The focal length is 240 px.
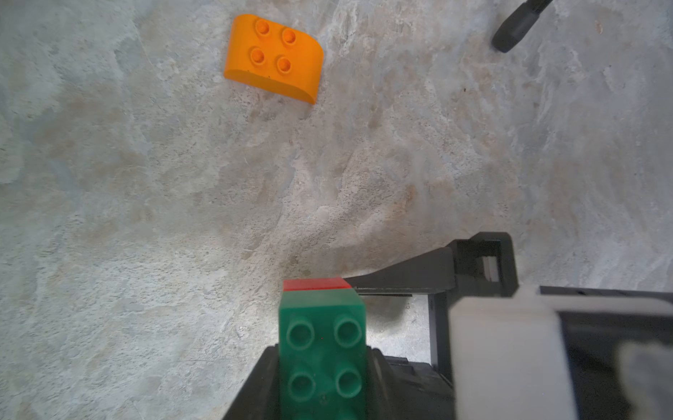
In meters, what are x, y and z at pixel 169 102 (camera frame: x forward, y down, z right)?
(0.144, -0.061, -0.102)

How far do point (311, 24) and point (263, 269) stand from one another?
0.156m

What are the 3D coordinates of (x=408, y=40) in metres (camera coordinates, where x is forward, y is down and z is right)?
(0.176, -0.111, 0.050)

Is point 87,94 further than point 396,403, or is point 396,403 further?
point 87,94

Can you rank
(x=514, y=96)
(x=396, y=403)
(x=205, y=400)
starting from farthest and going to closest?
(x=514, y=96) > (x=205, y=400) > (x=396, y=403)

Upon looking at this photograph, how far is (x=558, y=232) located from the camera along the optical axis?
21.7 cm

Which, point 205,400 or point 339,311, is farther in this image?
point 205,400

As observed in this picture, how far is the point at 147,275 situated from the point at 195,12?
0.507ft

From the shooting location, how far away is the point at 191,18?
144 mm

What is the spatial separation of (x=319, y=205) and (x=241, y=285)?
0.075m

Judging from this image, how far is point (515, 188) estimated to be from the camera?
20.5cm

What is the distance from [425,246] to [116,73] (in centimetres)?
22.6

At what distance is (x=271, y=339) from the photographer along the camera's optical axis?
0.168 m

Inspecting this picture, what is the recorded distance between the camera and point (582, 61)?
21.0cm

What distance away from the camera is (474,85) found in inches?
7.48

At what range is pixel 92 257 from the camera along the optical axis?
5.55 inches

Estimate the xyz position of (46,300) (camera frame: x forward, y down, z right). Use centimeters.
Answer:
(13.7, 5.2, -17.8)

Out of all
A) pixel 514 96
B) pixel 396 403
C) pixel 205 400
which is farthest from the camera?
pixel 514 96

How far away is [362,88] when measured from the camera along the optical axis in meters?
0.170

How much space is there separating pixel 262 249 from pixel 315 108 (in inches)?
3.80

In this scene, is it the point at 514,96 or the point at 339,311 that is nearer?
the point at 339,311

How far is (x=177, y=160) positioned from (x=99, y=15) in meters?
0.082

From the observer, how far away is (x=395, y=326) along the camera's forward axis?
0.613 feet
